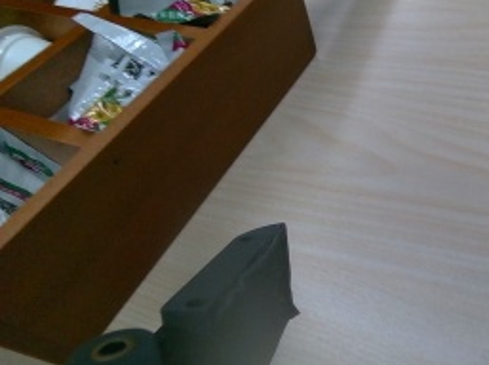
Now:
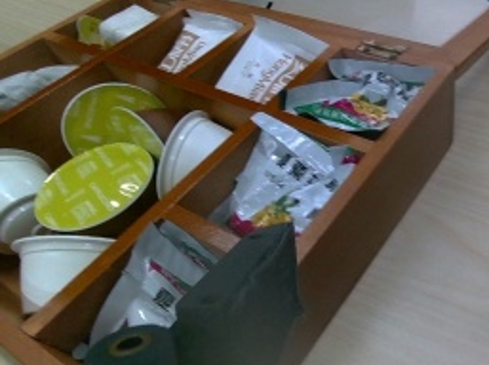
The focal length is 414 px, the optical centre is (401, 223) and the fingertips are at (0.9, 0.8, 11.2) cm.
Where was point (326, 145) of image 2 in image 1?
[155, 38]
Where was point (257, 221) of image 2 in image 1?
[86, 114]
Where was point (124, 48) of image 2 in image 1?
out of view
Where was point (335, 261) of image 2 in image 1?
[174, 148]
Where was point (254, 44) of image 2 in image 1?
out of view
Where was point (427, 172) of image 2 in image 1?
[290, 77]
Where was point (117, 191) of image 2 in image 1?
out of view
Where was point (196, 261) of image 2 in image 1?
[26, 164]
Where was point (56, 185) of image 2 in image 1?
out of view
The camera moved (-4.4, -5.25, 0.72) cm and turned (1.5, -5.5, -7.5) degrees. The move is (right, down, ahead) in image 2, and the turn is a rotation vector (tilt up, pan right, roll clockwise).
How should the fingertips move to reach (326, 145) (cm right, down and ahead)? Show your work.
Match in image 1: (155, 38)
Lens distortion: small
Without the rotation = (155, 38) rotated by (-1.5, 5.5, 7.5) degrees = (232, 33)
Shift in y = 33 − 145 = -112 px
Pixels from centre = 33 − 223 = -190 px
Depth = (focal length × move down − pixels from centre × move ahead) ÷ shift = (414 × (-5.25) − (-190) × 0.72) ÷ (-112) = (-2173.5 − (-136.8)) ÷ (-112) = -2036.7 ÷ (-112) = 18.2 cm
Right of the camera = (x − centre x) × depth ÷ focal length = (326 − 401) × 18.2 ÷ 414 = -3.3 cm
Down from the camera = (y − centre y) × depth ÷ focal length = (145 − 223) × 18.2 ÷ 414 = -3.4 cm
Offset = (right, down, depth) − fingertips = (-3.3, -3.4, 18.2) − (0.9, 0.8, 11.2) = (-4.2, -4.2, 7.0) cm
Is that point where the fingertips would close? no
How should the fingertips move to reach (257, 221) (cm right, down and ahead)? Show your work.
Match in image 1: (86, 114)
Lens distortion: small
Without the rotation = (86, 114) rotated by (-1.5, 5.5, 7.5) degrees = (161, 97)
Shift in y = 97 − 221 = -124 px
Pixels from centre = 97 − 223 = -126 px
Depth = (focal length × move down − pixels from centre × move ahead) ÷ shift = (414 × (-5.25) − (-126) × 0.72) ÷ (-124) = (-2173.5 − (-90.72)) ÷ (-124) = -2082.78 ÷ (-124) = 16.8 cm
Right of the camera = (x − centre x) × depth ÷ focal length = (257 − 401) × 16.8 ÷ 414 = -5.8 cm
Down from the camera = (y − centre y) × depth ÷ focal length = (221 − 223) × 16.8 ÷ 414 = -0.1 cm
Offset = (right, down, depth) − fingertips = (-5.8, -0.1, 16.8) − (0.9, 0.8, 11.2) = (-6.7, -0.9, 5.6) cm
Is that point where the fingertips would close? no
